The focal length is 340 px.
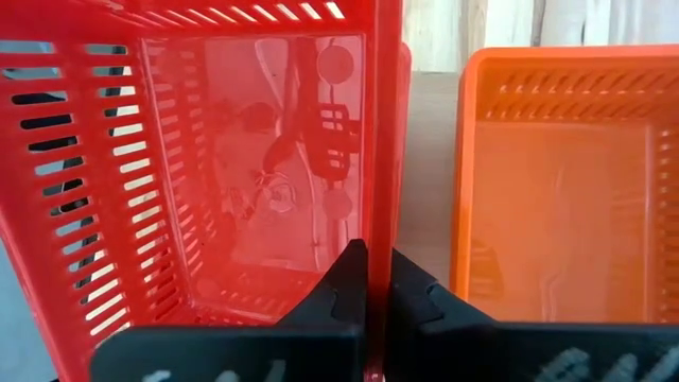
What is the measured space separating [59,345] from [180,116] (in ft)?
0.347

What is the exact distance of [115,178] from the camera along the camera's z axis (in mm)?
151

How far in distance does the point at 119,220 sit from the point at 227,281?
61mm

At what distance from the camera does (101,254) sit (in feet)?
0.473

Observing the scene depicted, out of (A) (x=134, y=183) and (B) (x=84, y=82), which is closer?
(B) (x=84, y=82)

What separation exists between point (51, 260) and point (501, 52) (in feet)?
0.642

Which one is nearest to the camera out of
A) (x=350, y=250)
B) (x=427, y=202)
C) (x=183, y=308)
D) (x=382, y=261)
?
(x=382, y=261)

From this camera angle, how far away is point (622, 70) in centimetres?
14.4

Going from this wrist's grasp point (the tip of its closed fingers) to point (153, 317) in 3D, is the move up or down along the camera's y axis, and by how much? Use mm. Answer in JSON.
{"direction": "down", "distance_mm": 43}

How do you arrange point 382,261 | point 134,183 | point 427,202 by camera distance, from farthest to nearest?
point 427,202, point 134,183, point 382,261

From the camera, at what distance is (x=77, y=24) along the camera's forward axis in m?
0.135

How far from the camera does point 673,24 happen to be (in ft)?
1.084

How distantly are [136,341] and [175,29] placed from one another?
0.156 metres

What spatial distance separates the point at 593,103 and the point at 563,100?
16 millimetres

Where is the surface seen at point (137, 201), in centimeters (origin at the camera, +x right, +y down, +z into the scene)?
(-9.4, 0.4, 16.2)

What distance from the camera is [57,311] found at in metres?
0.126

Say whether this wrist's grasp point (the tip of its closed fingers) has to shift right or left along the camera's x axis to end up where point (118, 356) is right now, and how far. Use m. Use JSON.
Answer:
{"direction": "left", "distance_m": 0.033}

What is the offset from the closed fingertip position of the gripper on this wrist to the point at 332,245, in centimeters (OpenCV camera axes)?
(-1.2, 0.6, 5.4)

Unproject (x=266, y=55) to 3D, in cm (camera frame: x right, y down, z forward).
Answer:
(-3.0, -5.9, 14.8)

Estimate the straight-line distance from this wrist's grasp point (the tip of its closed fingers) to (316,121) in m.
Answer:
0.067

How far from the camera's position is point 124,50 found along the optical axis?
0.512 ft

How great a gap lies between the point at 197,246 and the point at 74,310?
6.0cm

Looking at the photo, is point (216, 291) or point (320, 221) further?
point (216, 291)

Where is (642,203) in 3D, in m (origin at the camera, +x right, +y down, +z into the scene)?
(0.171, 0.006, 0.190)

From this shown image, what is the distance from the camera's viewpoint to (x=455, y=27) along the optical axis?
1.193 ft

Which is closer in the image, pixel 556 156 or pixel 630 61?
pixel 630 61

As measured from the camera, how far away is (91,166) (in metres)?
0.141
